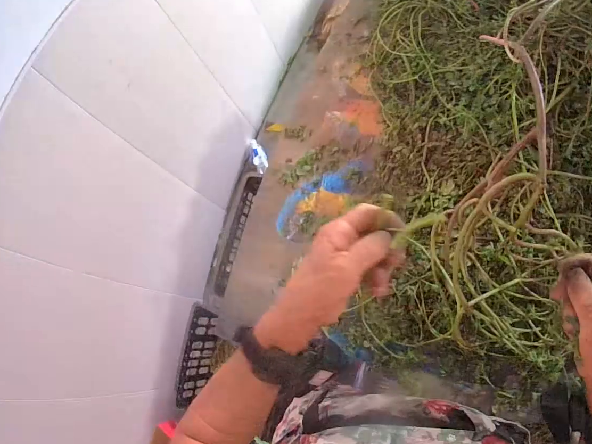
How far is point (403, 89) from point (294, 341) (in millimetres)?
417

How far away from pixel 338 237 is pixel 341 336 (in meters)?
0.201

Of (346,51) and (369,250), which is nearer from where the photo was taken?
(369,250)

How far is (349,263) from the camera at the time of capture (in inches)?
10.08

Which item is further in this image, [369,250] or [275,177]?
[275,177]

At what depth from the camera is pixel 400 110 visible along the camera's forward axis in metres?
0.472

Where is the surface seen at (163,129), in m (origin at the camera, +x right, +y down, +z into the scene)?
(-0.513, -0.341, 1.124)

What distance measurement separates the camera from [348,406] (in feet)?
1.077

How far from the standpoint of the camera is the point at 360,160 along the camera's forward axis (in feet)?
1.587

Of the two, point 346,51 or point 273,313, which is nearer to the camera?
point 273,313

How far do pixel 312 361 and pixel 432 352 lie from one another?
17.1 cm

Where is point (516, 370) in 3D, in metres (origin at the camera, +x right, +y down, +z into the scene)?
(0.269, 0.190, 0.312)

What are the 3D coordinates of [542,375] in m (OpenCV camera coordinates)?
(0.303, 0.198, 0.293)

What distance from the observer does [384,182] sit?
0.454 m

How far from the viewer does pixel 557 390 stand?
0.277 m

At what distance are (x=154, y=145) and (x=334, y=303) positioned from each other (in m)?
1.098

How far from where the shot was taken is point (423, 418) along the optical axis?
0.271m

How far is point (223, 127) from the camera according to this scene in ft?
4.395

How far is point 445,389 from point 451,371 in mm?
26

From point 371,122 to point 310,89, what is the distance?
0.153 meters

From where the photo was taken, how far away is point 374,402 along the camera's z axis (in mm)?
311
